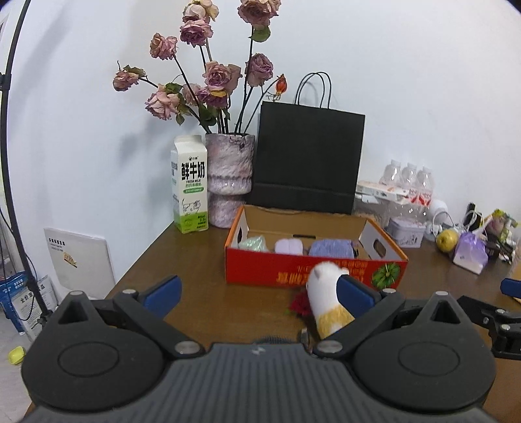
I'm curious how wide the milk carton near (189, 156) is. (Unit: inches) 3.3
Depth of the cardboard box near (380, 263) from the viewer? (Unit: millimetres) 376
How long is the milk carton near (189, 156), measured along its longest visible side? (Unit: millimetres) 234
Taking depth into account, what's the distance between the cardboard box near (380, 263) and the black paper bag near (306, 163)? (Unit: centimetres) 29.6
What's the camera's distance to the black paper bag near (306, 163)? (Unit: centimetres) 56.3
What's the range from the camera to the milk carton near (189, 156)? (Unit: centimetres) 52.2
